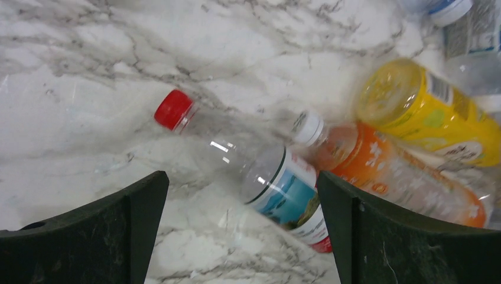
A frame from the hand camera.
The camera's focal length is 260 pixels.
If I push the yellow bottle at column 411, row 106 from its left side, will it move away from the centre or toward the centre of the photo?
Away from the centre.
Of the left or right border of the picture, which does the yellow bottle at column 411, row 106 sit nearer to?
Right.
